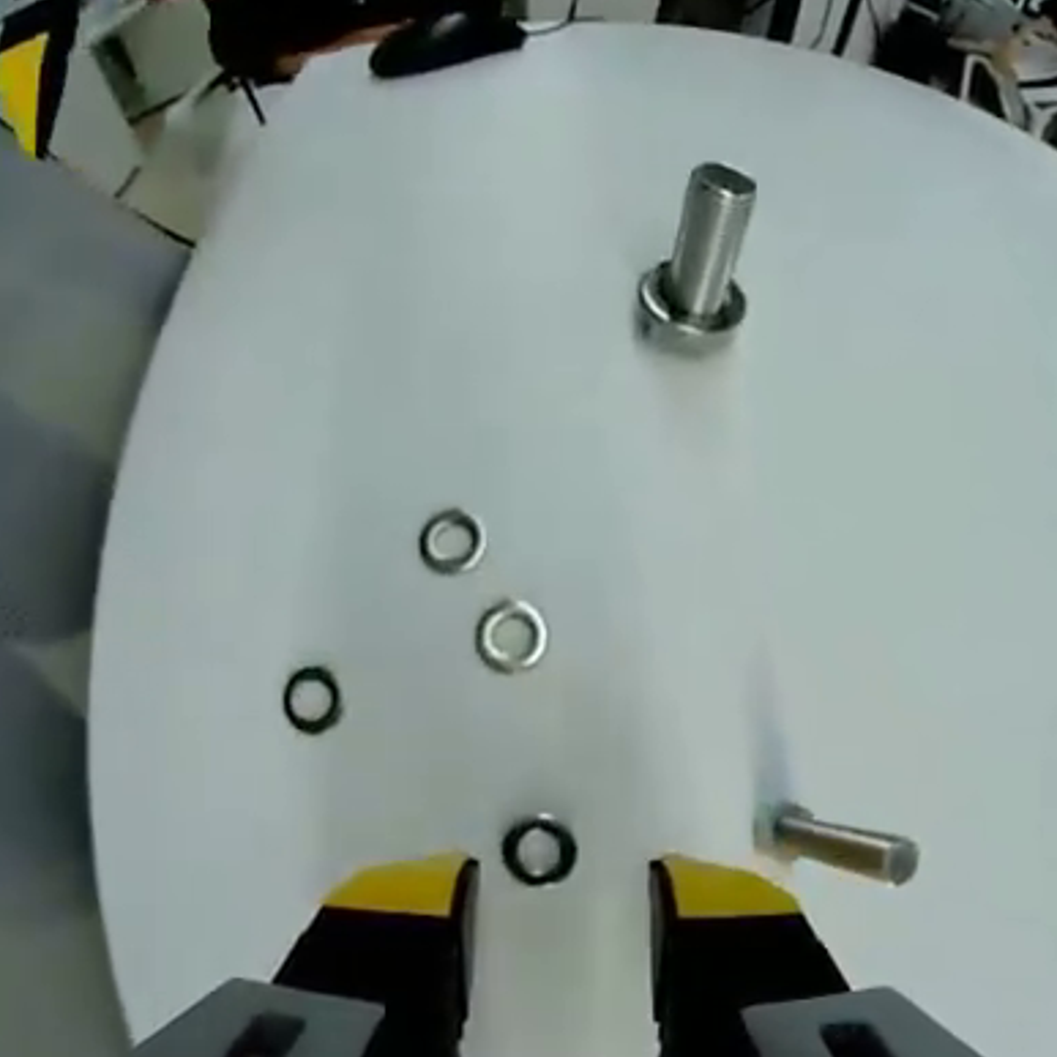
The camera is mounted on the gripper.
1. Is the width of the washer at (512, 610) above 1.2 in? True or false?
False
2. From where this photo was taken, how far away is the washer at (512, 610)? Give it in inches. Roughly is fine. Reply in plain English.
Its depth is about 6 in.
